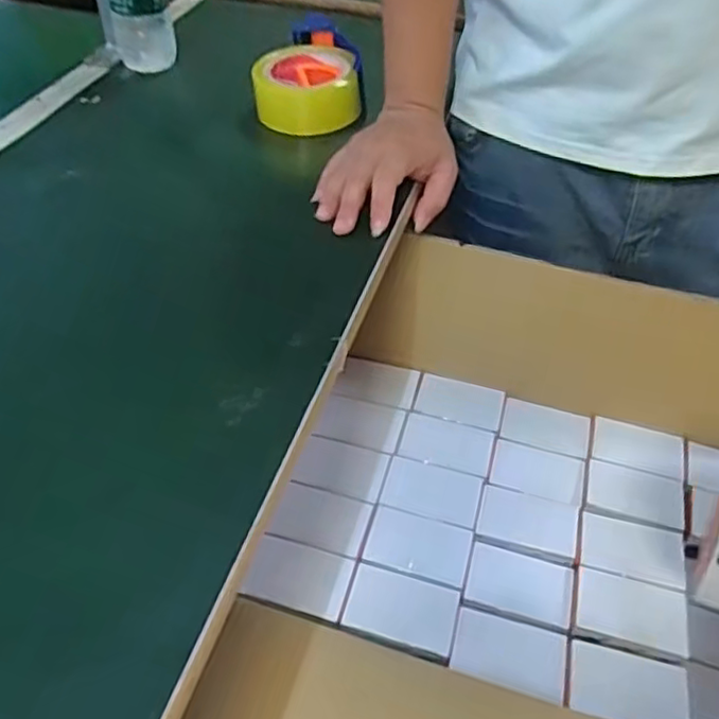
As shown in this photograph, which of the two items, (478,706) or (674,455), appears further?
(674,455)

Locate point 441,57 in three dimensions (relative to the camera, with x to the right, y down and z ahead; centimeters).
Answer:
(7.4, -27.3, 61.5)

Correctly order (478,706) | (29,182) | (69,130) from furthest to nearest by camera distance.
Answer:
1. (69,130)
2. (29,182)
3. (478,706)

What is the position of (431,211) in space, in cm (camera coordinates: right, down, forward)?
(6.6, -13.6, 62.6)

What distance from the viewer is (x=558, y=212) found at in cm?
70.1

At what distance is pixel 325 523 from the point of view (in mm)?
648

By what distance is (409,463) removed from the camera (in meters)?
0.711

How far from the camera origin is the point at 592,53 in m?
0.558

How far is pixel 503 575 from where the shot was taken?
63.1 centimetres

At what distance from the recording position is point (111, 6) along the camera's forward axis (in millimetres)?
720

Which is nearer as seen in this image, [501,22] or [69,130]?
[501,22]

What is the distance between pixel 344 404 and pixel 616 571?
31.4cm

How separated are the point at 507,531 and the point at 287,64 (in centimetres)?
52.2

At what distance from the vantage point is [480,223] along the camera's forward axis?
739mm

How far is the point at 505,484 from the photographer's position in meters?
0.699

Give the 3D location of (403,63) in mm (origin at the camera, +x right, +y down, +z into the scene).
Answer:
(40, -268, 616)

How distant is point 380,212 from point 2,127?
394mm

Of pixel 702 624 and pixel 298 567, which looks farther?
pixel 702 624

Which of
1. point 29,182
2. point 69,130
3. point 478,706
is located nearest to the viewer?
point 478,706

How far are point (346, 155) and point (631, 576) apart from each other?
463 mm

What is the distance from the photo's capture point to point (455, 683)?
57.0 centimetres

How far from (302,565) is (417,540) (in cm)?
11.4

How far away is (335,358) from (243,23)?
1.962 ft
